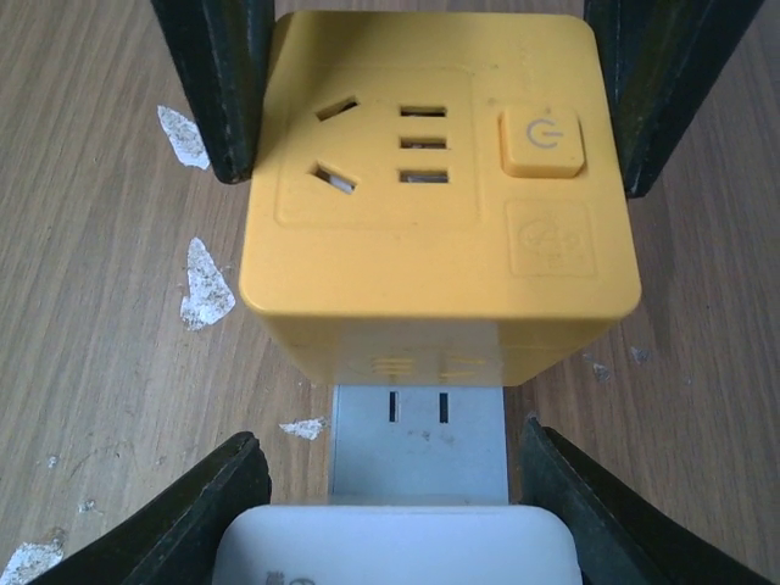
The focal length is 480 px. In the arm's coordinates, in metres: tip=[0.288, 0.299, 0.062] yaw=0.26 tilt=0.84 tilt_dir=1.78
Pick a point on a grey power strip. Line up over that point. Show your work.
Grey power strip: at (423, 444)
Spot straight below the gripper: (390, 462)
Offset right in the image ~ 0.007 m
Offset up in the image ~ 0.004 m
Image right, in the arm's axes = (cos(yaw), sin(yaw)) = (cos(0.26), sin(0.26)) = (0.966, 0.257)
Image up, in the arm's axes = (-sin(yaw), cos(yaw)) = (-0.257, 0.966)
Move = offset right * image right + offset up * image up = 0.007 * (0.966, 0.257) + 0.004 * (-0.257, 0.966) = (0.006, 0.006) m
Goal = tip + move = (0.288, 0.299) + (0.006, 0.006) = (0.294, 0.305) m
Distance to move = sqrt(0.006**2 + 0.006**2) = 0.008 m
Lined up already (within 0.02 m)? 0.008 < 0.02, so yes
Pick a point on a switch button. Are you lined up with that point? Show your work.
Switch button: at (540, 137)
Spot straight below the gripper: (390, 462)
Offset right in the image ~ 0.022 m
Offset up in the image ~ 0.046 m
Image right, in the arm's axes = (cos(yaw), sin(yaw)) = (cos(0.26), sin(0.26)) = (0.966, 0.257)
Image up, in the arm's axes = (-sin(yaw), cos(yaw)) = (-0.257, 0.966)
Move = offset right * image right + offset up * image up = 0.022 * (0.966, 0.257) + 0.046 * (-0.257, 0.966) = (0.009, 0.050) m
Goal = tip + move = (0.288, 0.299) + (0.009, 0.050) = (0.297, 0.349) m
Distance to move = sqrt(0.009**2 + 0.050**2) = 0.051 m
Lined up (within 0.02 m)? 0.051 >= 0.02, so no
